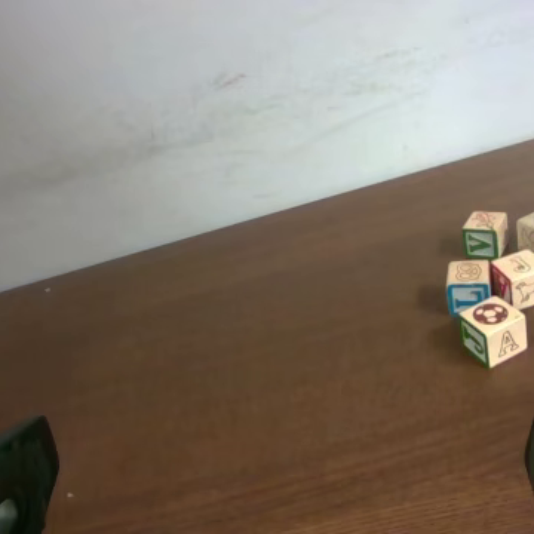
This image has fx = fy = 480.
Operator: To make more packing room between the gripper and the soccer-ball block at (493, 321), which direction should the soccer-ball block at (493, 321) be pushed, as seen from the camera, right or left?
Robot: right
Operator: If the gripper's shell got scuffed by the soccer-ball block at (493, 321), which side, left or right in the camera's view, would the scuff most likely be on?
Robot: right
Operator: Which vertical edge of the frame is not the closest one to the bird block at (522, 284), left or right?
Robot: left
